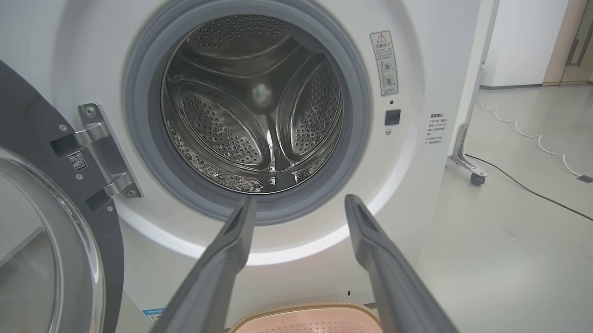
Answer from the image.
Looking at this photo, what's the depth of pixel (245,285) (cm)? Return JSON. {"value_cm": 44.9}
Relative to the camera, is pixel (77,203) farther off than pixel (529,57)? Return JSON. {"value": false}
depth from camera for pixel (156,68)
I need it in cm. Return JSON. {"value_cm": 26.7}
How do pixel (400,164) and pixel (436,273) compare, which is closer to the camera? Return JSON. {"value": "pixel (400,164)"}
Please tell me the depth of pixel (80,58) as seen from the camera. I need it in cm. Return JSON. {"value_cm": 24.5}
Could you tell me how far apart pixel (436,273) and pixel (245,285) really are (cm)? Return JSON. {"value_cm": 61.0}
